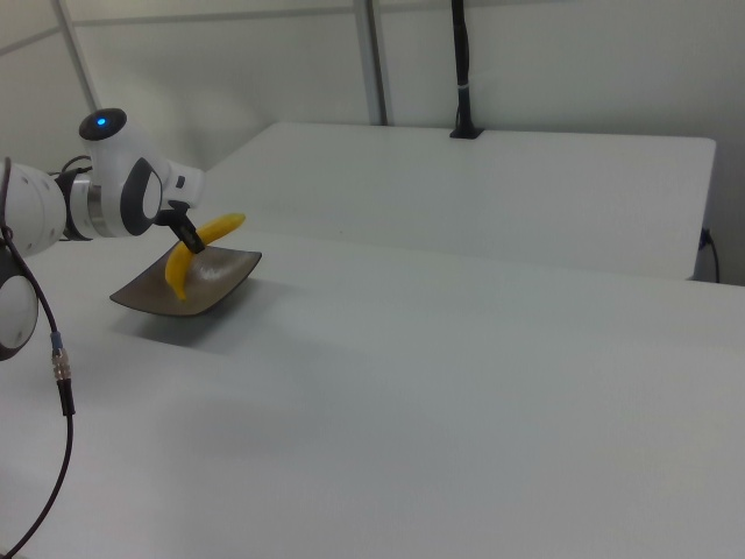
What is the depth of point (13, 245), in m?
0.74
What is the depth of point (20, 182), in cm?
74.9
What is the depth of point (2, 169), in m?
0.74
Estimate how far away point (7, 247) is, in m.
0.69
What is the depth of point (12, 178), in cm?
74.1
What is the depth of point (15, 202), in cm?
72.9
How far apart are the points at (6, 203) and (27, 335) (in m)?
0.15
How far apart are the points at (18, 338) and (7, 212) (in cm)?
14.4
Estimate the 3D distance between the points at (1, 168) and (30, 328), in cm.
19.4
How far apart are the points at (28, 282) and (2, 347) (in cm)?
6.7
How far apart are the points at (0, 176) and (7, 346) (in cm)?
19.4
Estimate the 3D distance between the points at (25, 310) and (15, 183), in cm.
16.5
